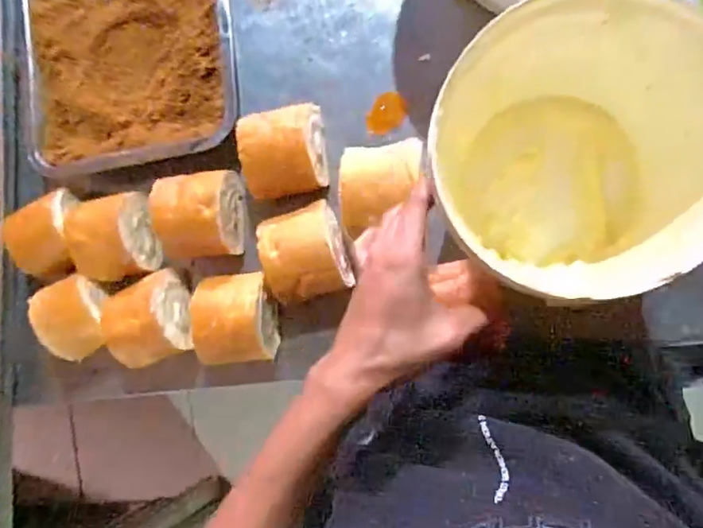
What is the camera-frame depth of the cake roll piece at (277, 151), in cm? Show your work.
Opposite edges: (239, 160), (325, 142)
Actual span across the view ≈ 8.9 cm
Apparent span = sqrt((325 - 239)^2 + (160 - 142)^2) = 88 px
Focal length ≈ 540 px
Depth = focal length * actual span / apparent span = 540 * 8.9 / 88 = 54.6 cm
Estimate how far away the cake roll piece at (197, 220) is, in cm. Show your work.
Opposite edges: (149, 213), (246, 213)
Actual span across the view ≈ 10.0 cm
Apparent span = 246 - 149 = 97 px
Depth = focal length * actual span / apparent span = 540 * 10.0 / 97 = 55.7 cm
